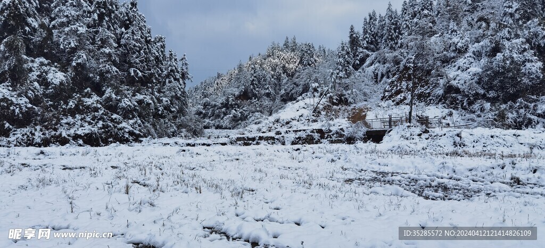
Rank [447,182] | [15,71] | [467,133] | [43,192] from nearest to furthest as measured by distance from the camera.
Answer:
[43,192] → [447,182] → [467,133] → [15,71]

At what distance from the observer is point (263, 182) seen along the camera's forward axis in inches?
326

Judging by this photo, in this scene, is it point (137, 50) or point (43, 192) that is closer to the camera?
point (43, 192)

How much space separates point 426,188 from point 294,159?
7.19 meters

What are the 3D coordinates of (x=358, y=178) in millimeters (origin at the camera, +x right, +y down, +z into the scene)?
(3045, 1921, 9133)

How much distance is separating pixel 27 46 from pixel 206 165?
2350 cm

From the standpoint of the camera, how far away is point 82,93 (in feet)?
78.6

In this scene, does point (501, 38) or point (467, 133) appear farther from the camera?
point (501, 38)

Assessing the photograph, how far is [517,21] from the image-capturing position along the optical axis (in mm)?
31641

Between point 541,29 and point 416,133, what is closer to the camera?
point 416,133

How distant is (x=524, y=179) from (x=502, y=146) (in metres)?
9.64

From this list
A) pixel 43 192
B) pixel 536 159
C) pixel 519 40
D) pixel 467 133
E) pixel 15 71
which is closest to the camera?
pixel 43 192

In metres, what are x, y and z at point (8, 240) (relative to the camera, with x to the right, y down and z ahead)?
(-3.97, 1.76, 3.91)

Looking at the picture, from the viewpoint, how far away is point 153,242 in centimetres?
400

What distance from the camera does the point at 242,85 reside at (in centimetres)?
5644

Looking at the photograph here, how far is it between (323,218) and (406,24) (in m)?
53.4

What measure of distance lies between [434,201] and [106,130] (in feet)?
80.6

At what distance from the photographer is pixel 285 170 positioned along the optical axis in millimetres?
10891

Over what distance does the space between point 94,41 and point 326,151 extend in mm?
26595

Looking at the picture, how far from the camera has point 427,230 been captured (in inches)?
175

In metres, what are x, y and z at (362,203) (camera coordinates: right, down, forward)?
(2.05, 1.80, 5.90)

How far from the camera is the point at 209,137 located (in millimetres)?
25750

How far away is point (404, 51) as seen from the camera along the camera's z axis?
1045 inches
